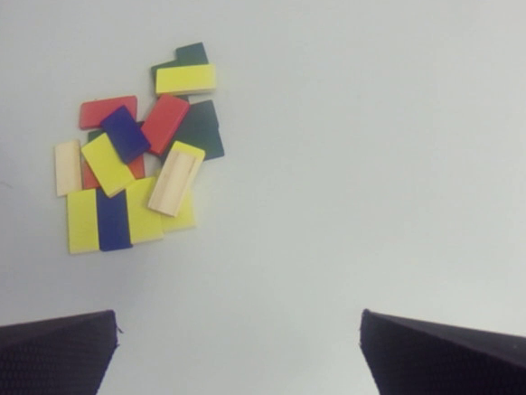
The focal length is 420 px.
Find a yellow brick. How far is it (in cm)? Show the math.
Pixel: (176, 79)
Edges: (156, 82), (215, 77)
Apparent span = √((215 - 156)² + (82 - 77)²) = 59 px
Physical span ≈ 4.1 cm
Depth = focal length × physical span / apparent span = 420 × 4.1 / 59 = 29.2 cm
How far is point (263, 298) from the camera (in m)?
0.247
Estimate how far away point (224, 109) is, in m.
0.281
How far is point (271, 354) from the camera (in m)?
0.237
